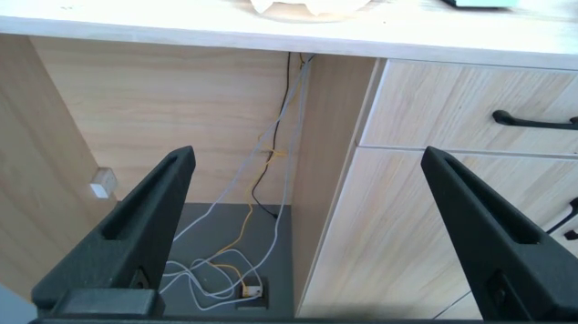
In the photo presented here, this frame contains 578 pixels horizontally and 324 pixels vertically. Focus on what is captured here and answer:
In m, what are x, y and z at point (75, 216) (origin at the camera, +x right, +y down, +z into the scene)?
(-0.699, 0.178, 1.009)

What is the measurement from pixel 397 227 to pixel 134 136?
0.900m

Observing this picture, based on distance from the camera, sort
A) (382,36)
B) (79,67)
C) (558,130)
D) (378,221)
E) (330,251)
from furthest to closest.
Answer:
1. (79,67)
2. (330,251)
3. (378,221)
4. (558,130)
5. (382,36)

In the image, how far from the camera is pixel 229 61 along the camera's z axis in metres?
0.864

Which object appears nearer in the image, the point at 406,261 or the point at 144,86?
the point at 406,261

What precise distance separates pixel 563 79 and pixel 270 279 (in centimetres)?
100.3

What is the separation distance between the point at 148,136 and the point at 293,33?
88.6 centimetres

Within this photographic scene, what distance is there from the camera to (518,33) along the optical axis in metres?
0.365

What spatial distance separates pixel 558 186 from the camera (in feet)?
1.617

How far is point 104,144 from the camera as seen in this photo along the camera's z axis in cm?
108.1

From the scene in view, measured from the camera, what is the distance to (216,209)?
129.5cm

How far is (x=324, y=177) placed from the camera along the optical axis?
23.38 inches

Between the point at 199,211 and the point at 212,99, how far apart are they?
541 millimetres

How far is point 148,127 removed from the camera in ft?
3.377

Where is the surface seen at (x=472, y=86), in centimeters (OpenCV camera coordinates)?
(21.3, -8.7, 35.7)

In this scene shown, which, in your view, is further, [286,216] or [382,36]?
[286,216]

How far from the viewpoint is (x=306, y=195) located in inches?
32.63

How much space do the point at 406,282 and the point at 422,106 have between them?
55.0cm

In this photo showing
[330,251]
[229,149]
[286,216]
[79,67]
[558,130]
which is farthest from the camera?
[286,216]

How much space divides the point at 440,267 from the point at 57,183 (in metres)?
1.081

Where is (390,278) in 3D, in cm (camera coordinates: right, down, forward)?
(24.7, 28.2, 74.1)

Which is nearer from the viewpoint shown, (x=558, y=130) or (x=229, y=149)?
(x=558, y=130)

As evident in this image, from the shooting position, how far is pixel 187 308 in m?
1.049
